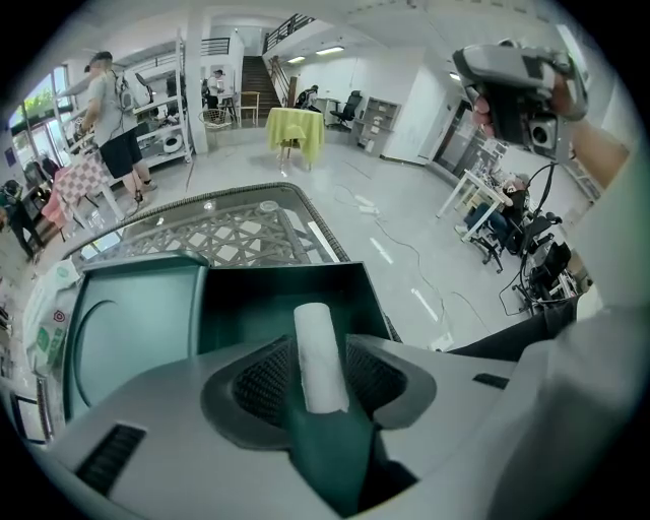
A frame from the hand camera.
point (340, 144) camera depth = 313 centimeters
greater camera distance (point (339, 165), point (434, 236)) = point (339, 165)
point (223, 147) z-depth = 212 centimeters
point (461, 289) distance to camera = 109 centimeters
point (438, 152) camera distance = 384 centimeters
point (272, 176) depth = 163 centimeters
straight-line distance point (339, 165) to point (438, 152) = 460 centimeters
